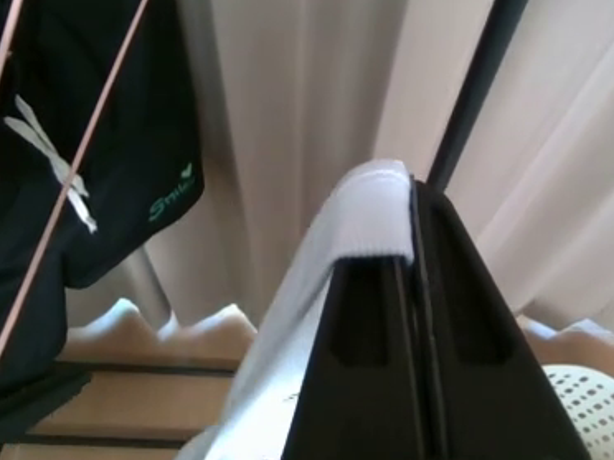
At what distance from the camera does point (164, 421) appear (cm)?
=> 129
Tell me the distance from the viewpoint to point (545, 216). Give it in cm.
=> 94
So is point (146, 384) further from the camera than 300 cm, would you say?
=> no
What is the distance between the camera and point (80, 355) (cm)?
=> 136
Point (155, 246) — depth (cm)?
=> 99
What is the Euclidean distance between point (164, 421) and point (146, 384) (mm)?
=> 102
